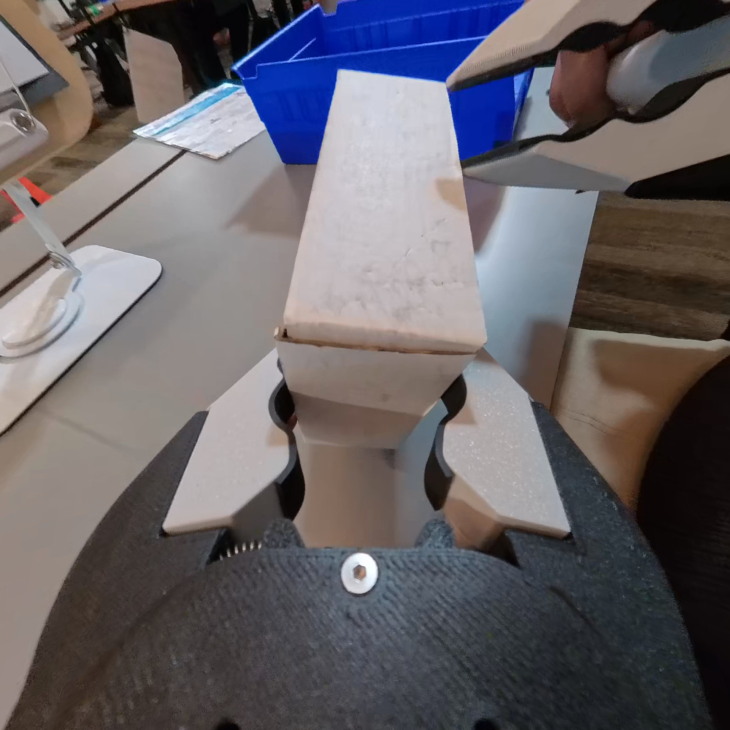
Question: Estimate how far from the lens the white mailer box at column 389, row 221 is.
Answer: 9.3 cm

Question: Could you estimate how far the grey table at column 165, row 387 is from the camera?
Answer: 24.7 cm

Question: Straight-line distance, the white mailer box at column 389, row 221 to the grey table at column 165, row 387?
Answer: 23.6 cm

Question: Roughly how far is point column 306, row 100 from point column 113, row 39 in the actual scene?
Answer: 455.5 cm

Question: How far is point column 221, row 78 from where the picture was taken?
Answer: 226.6 cm

